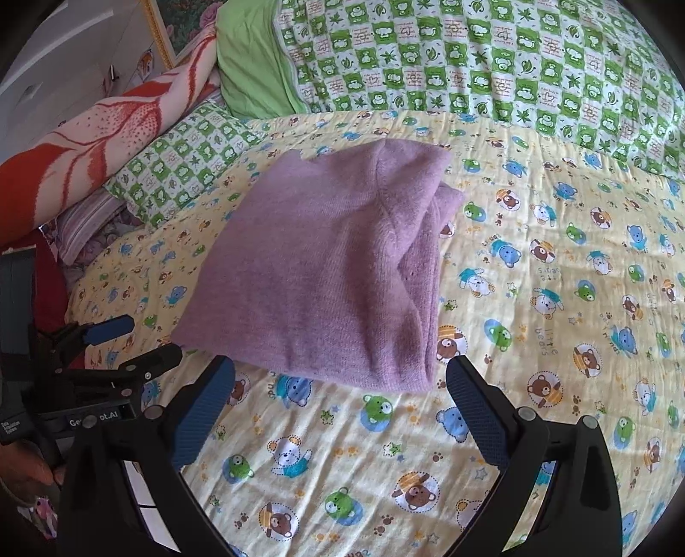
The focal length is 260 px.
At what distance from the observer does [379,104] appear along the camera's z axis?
41.0cm

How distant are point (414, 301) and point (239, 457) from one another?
16.7cm

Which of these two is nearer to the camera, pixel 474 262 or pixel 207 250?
pixel 474 262

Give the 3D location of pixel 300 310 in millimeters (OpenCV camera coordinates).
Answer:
(-25, 19, 167)

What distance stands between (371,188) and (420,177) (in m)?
0.043

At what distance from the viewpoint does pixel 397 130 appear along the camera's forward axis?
0.366 metres

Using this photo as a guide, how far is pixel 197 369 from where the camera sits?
0.212 meters

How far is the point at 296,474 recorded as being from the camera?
141mm

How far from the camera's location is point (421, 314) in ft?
0.515

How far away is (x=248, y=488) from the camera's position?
0.443 feet

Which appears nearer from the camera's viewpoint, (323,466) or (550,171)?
(323,466)

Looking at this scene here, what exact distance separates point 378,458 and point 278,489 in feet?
0.236

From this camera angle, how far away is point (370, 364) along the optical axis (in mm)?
138

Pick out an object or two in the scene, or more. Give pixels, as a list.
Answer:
- green checked pillows (492, 56)

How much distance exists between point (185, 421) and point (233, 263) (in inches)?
6.80

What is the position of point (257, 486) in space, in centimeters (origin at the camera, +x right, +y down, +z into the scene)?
(-5.7, 14.3, 13.6)

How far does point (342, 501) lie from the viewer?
0.411 ft

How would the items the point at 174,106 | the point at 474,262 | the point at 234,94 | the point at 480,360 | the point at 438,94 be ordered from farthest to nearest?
the point at 234,94, the point at 174,106, the point at 438,94, the point at 474,262, the point at 480,360
